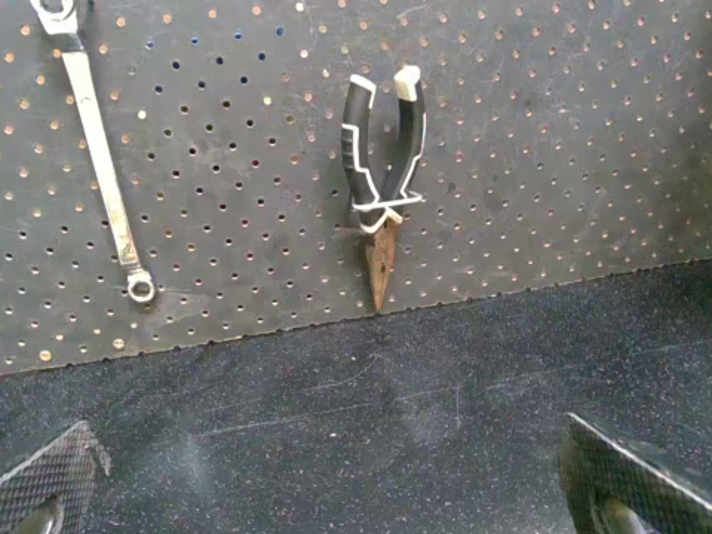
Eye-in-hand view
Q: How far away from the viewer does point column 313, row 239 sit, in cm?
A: roughly 34.5 cm
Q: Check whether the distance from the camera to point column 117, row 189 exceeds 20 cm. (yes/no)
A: yes
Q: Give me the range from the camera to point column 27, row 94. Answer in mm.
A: roughly 261 mm
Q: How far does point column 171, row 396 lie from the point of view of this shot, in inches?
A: roughly 12.2 in
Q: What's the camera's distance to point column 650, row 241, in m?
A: roughly 0.417 m
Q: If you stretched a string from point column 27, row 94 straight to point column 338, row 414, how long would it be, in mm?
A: roughly 265 mm
